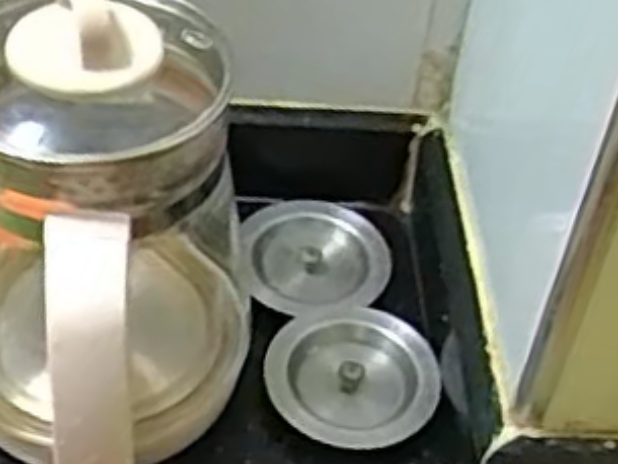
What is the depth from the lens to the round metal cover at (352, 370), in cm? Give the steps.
Edge pixels: (263, 380), (442, 380)
Actual span parallel to the image plane ≈ 8.7 cm
Span in pixels = 442 - 263 = 179 px
Focal length ≈ 1150 px
Distance from the camera = focal length × actual span / span in pixels = 1150 × 8.7 / 179 = 55.9 cm
